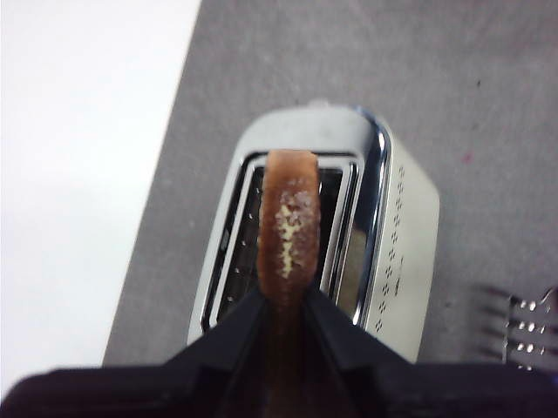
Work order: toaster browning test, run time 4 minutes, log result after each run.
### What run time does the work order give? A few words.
4 minutes

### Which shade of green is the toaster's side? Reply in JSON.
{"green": false, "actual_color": "cream"}

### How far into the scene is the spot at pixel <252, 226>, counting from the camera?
36.7 centimeters.

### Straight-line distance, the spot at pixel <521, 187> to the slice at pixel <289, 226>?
37.6 centimeters.

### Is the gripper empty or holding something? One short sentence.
The gripper is holding something between its fingers.

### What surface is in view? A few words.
a grey surface

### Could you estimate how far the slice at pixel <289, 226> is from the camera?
10.4 centimeters.

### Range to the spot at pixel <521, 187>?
39.6 centimeters.

